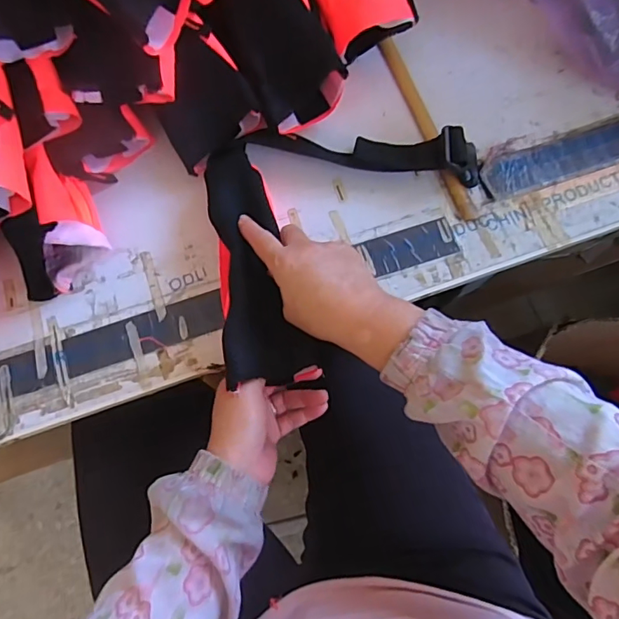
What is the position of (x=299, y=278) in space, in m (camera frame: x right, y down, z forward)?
(-0.008, -0.026, 0.386)

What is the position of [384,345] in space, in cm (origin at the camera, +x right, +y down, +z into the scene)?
(5.4, 2.5, 35.6)

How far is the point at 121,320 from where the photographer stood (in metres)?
0.466

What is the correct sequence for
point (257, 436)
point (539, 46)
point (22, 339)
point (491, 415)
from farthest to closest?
1. point (539, 46)
2. point (22, 339)
3. point (257, 436)
4. point (491, 415)

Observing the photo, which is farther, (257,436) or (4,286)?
(4,286)

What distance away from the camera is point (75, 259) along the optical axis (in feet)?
1.517

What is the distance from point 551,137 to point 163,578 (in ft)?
1.742

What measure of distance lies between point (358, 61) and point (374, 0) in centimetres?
7.3

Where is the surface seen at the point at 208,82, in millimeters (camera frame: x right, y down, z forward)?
(-101, -226, 466)

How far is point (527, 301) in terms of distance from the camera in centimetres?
125.7

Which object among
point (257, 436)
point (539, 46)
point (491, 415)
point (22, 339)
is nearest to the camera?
point (491, 415)

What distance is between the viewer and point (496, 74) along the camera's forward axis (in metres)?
0.524

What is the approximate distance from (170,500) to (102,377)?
0.153 m

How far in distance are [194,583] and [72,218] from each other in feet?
1.056

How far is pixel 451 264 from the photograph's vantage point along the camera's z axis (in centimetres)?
47.8

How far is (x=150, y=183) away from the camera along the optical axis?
0.498m

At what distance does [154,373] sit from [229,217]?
161mm

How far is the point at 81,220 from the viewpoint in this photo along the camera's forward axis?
446 millimetres

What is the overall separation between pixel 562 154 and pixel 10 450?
108.2 cm

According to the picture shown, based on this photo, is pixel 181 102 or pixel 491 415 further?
pixel 181 102

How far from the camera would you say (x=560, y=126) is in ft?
1.662

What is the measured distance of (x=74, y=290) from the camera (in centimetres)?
47.2

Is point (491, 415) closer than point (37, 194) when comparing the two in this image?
Yes
